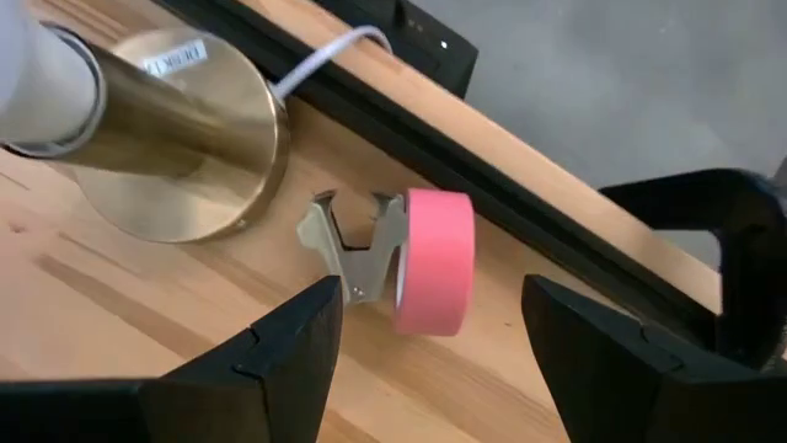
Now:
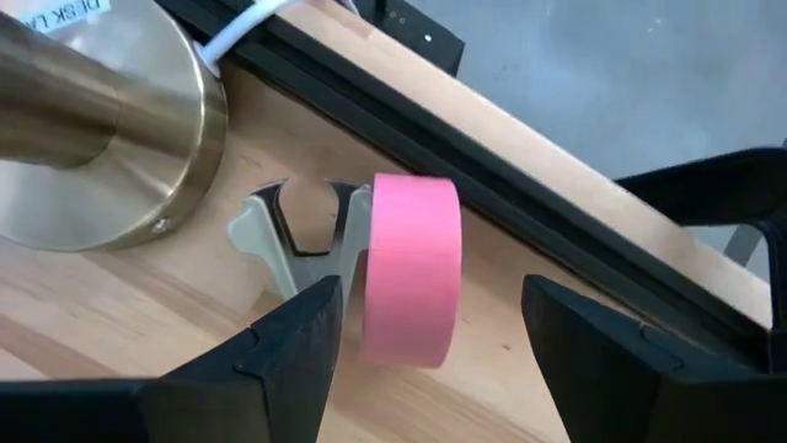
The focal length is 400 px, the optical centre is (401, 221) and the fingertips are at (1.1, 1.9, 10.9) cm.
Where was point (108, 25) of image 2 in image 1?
[204, 69]
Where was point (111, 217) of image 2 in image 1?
[205, 217]
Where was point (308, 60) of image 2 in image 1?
[354, 96]
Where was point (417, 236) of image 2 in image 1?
[444, 238]
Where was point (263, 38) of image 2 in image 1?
[320, 79]
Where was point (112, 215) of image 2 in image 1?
[206, 216]
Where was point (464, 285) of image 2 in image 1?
[475, 277]
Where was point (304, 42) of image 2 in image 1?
[351, 82]
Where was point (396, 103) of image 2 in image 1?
[423, 131]
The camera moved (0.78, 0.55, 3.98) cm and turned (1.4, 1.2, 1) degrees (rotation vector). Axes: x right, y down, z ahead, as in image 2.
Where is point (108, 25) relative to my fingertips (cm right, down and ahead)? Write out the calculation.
Same point in image 1: (204, 69)
Lens distortion: small
Corrected for the turn = (204, 69) rotated by (-1.4, -1.2, -1) degrees = (193, 82)
Disparity in x = 193 - 108 = 85 px
Pixels from centre = 193 - 401 = -208 px
Depth = (focal length × move right - pixels from centre × move ahead) / disparity = (400 × 0.78 - (-208) × 3.98) / 85 = (312 - (-827.84)) / 85 = 1139.84 / 85 = 13.4 cm
Right of the camera ≈ -10.0 cm
Down from the camera ≈ -6.7 cm
From the fingertips = (right, down, depth) - fingertips = (-10.0, -6.7, 13.4) - (1.1, 1.9, 10.9) = (-11.1, -8.6, 2.5) cm
Would the fingertips close on that exact spot? no
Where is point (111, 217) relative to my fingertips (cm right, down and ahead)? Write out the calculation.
Same point in image 1: (205, 217)
Lens distortion: small
Corrected for the turn = (205, 217) rotated by (-1.4, -1.2, -1) degrees = (195, 230)
Disparity in x = 195 - 111 = 84 px
Pixels from centre = 195 - 401 = -206 px
Depth = (focal length × move right - pixels from centre × move ahead) / disparity = (400 × 0.78 - (-206) × 3.98) / 84 = (312 - (-819.88)) / 84 = 1131.88 / 84 = 13.5 cm
Right of the camera = (x - centre x) × depth / focal length = (111 - 401) × 13.5 / 400 = -9.8 cm
Down from the camera = (y - centre y) × depth / focal length = (217 - 221) × 13.5 / 400 = -0.1 cm
From the fingertips = (right, down, depth) - fingertips = (-9.8, -0.1, 13.5) - (1.1, 1.9, 10.9) = (-10.9, -2.0, 2.6) cm
Would the fingertips close on that exact spot? no
